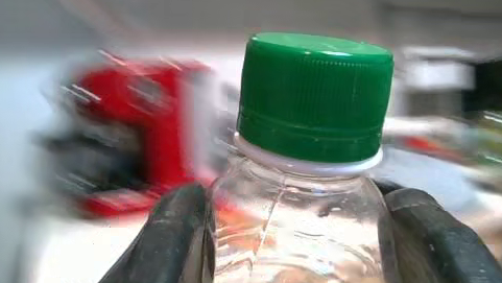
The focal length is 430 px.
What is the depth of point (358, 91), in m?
0.070
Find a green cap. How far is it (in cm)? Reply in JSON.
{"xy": [315, 92], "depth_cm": 7.0}
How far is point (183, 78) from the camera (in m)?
0.797
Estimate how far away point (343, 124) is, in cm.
7.2
